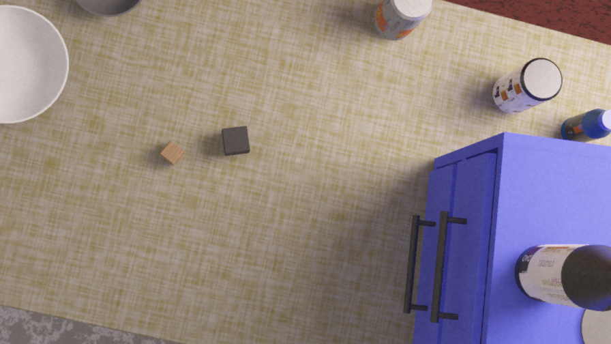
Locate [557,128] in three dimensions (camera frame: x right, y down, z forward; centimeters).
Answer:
(41.4, -7.1, 128.7)

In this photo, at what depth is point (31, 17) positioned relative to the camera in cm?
116.6

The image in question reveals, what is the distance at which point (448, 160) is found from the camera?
3.871 feet

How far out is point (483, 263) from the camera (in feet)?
3.160

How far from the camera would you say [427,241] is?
1196mm

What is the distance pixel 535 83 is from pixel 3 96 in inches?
31.24

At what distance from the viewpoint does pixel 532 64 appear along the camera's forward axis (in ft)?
3.811

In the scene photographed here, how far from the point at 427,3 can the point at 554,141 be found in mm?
305

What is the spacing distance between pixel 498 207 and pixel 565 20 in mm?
821

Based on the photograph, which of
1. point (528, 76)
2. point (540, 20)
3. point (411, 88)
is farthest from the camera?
point (540, 20)

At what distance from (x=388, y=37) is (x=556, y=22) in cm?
56.8

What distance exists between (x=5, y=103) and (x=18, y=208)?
0.159m

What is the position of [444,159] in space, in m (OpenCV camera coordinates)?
(0.213, -0.019, 1.198)

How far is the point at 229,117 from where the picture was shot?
1.220 metres

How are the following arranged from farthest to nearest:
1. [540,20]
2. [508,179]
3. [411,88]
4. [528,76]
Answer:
[540,20], [411,88], [528,76], [508,179]

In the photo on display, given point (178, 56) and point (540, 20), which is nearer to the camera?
point (178, 56)

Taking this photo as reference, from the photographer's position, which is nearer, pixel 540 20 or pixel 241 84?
pixel 241 84

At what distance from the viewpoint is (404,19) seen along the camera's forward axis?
1150mm

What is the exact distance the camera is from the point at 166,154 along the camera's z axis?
117.7cm

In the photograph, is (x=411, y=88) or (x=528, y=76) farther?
(x=411, y=88)

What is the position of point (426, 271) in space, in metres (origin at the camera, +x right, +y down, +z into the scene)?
(0.182, 0.149, 1.180)

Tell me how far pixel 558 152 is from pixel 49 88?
0.735 m

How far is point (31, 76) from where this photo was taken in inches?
46.63
